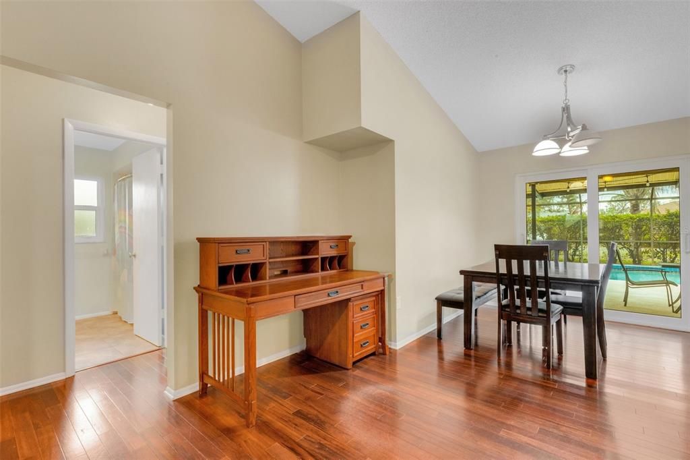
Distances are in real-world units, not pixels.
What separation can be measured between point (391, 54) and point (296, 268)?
93.1 inches

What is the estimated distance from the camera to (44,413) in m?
2.19

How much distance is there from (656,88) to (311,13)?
3588 mm

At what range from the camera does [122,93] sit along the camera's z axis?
223 centimetres

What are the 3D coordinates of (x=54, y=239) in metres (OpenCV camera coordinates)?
(-2.44, 0.08, 2.72)

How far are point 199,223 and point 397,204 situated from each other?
1.88 metres

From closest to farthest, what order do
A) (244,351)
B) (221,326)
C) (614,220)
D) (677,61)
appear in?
(244,351)
(221,326)
(677,61)
(614,220)

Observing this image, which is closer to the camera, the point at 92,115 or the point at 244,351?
the point at 244,351

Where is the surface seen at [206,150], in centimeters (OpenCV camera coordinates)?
(-111, -63, 260)

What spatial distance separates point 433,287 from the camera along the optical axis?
13.2ft

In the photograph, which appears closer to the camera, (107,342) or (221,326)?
(221,326)

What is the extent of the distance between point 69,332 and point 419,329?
335 centimetres

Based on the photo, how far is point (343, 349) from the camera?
2.88 metres

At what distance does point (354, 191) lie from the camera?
3.64 meters

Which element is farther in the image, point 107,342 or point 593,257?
point 593,257

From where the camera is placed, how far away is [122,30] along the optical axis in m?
2.19

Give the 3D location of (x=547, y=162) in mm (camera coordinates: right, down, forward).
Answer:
(2881, -954, 4617)

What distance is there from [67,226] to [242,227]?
58.6 inches

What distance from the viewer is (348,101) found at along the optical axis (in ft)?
9.87

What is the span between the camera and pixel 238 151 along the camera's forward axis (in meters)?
2.82

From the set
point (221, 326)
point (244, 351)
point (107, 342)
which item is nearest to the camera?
point (244, 351)

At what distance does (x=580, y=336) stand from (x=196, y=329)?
3.88 m

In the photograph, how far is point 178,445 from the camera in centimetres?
185
